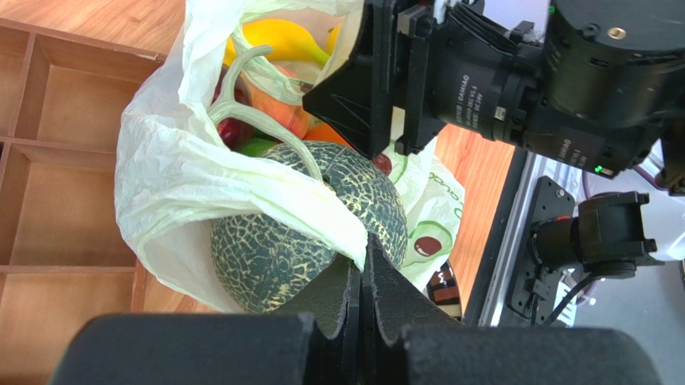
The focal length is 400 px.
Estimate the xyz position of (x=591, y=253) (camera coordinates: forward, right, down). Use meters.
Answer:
(0.406, 0.264, 0.065)

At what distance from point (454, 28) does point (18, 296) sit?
13.43 inches

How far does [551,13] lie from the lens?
0.434 feet

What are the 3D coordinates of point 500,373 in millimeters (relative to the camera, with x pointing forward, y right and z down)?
(31, 13, 15)

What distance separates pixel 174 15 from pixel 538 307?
520 mm

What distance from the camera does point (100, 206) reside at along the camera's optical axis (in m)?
0.326

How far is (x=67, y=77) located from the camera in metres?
0.338

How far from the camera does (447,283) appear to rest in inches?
15.76

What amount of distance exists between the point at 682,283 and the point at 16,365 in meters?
0.864

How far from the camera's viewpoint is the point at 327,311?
0.080 meters

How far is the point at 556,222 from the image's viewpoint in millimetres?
480

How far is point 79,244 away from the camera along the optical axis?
0.315 m

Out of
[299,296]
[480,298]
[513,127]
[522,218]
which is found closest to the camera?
[299,296]

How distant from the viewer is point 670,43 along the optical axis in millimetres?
113

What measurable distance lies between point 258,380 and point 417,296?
6.4cm

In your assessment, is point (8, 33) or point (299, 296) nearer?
point (299, 296)

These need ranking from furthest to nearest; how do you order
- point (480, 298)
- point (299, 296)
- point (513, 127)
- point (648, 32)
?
1. point (480, 298)
2. point (513, 127)
3. point (648, 32)
4. point (299, 296)

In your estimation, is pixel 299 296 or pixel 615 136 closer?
pixel 299 296

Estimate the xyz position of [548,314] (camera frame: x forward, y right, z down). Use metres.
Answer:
(0.485, 0.259, 0.153)

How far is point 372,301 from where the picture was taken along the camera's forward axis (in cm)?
8.6

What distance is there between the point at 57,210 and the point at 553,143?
346 millimetres

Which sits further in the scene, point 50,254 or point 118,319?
point 50,254

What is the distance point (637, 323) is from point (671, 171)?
50.9cm
